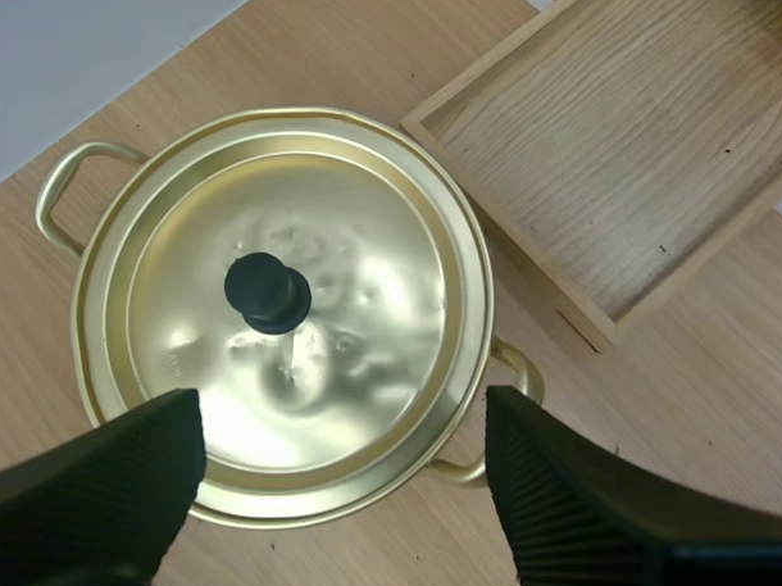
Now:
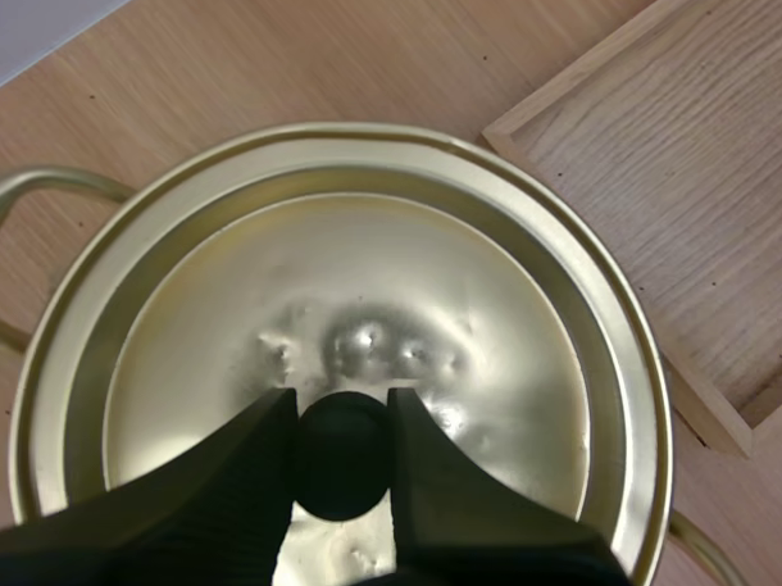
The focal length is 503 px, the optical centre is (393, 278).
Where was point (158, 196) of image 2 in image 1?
[165, 159]
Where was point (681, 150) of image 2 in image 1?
[560, 126]
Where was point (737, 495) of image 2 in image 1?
[625, 390]
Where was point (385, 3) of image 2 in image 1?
[338, 45]
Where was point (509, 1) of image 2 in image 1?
[429, 35]
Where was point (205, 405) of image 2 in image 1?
[192, 286]
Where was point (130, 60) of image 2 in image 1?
[163, 100]
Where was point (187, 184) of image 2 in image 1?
[183, 151]
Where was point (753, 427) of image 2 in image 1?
[615, 322]
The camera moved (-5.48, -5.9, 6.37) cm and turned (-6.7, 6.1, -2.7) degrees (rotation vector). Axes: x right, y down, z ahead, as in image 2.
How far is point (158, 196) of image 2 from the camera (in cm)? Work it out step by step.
Match in image 1: (165, 159)
Lens distortion: small
With the camera's turn undone = (165, 159) rotated by (6.7, -6.1, 2.7) degrees = (94, 73)
Disparity in y = 73 - 196 = -123 px
Pixels from centre = 73 - 278 = -205 px
Depth = (focal length * move down - pixels from centre * move ahead) / disparity = (503 * (-5.9) - (-205) * 6.37) / (-123) = (-2967.7 - (-1305.85)) / (-123) = -1661.85 / (-123) = 13.5 cm
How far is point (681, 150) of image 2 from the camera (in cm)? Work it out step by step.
Match in image 1: (560, 126)
Lens distortion: small
With the camera's turn undone = (560, 126) rotated by (6.7, -6.1, 2.7) degrees = (516, 72)
Disparity in x = 516 - 681 = -165 px
Pixels from centre = 516 - 393 = 123 px
Depth = (focal length * move right - pixels from centre * move ahead) / disparity = (503 * (-5.48) - 123 * 6.37) / (-165) = (-2756.44 - 783.51) / (-165) = -3539.95 / (-165) = 21.5 cm
